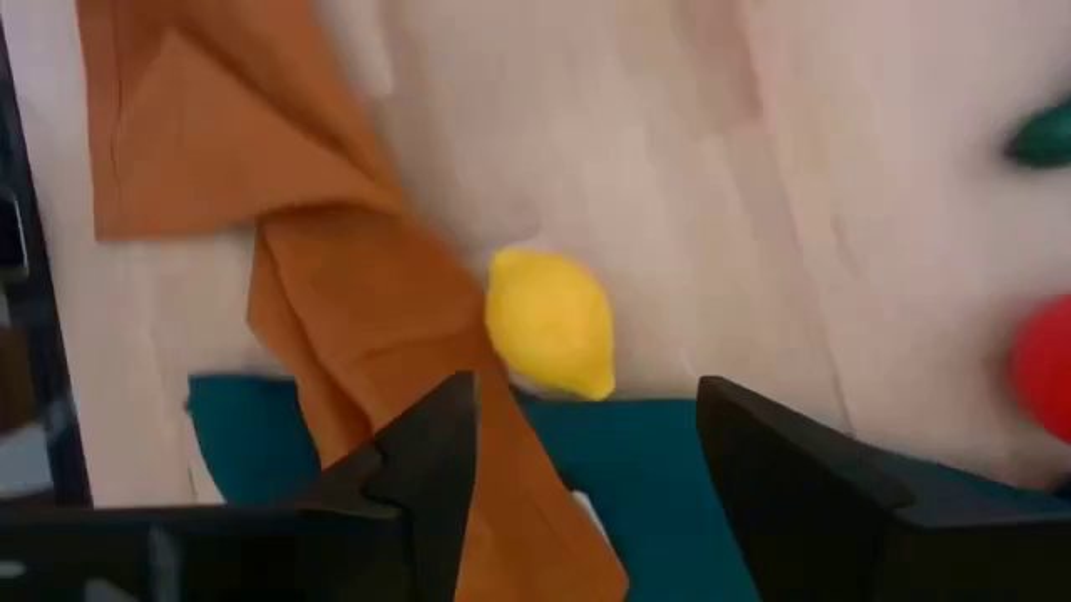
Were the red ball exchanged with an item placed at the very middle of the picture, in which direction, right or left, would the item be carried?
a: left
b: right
b
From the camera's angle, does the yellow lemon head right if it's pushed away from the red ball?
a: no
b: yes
a
